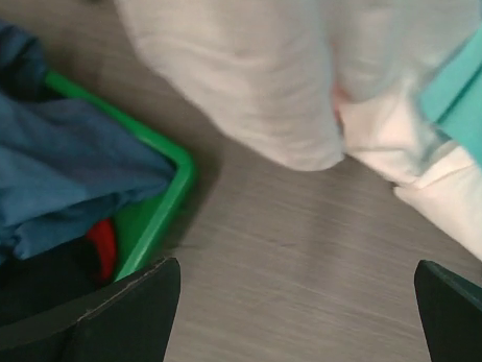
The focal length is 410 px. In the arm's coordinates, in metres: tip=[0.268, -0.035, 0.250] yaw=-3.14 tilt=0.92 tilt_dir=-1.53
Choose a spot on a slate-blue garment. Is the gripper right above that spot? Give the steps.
Slate-blue garment: pixel (54, 166)
Going straight down, the gripper lands at: (310, 250)
Offset right in the picture ≈ -0.169 m
Offset up in the picture ≈ 0.058 m
Picture right, in the arm's axes = (cos(yaw), sin(yaw)) = (cos(-3.14), sin(-3.14)) = (-1.000, -0.002)
Picture up, in the arm's axes = (-sin(yaw), cos(yaw)) = (0.002, -1.000)
Move = offset right · picture right + offset up · picture up = -0.169 · (-1.000, -0.002) + 0.058 · (0.002, -1.000) = (0.169, -0.058) m
Target = tip + move = (0.268, -0.035) + (0.169, -0.058) = (0.437, -0.093) m
Length of the move = √(0.169² + (-0.058)²) = 0.179 m
Lined up (within 0.02 m)? 0.179 ≥ 0.02, so no
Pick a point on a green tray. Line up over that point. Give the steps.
Green tray: pixel (147, 231)
Going straight down, the gripper lands at: (310, 250)
Offset right in the picture ≈ -0.131 m
Offset up in the picture ≈ 0.016 m
Picture right, in the arm's axes = (cos(yaw), sin(yaw)) = (cos(-3.14), sin(-3.14)) = (-1.000, -0.002)
Picture up, in the arm's axes = (-sin(yaw), cos(yaw)) = (0.002, -1.000)
Move = offset right · picture right + offset up · picture up = -0.131 · (-1.000, -0.002) + 0.016 · (0.002, -1.000) = (0.131, -0.016) m
Target = tip + move = (0.268, -0.035) + (0.131, -0.016) = (0.399, -0.051) m
Length of the move = √(0.131² + (-0.016)²) = 0.132 m
Lined up to begin with (within 0.02 m)? 0.132 ≥ 0.02, so no
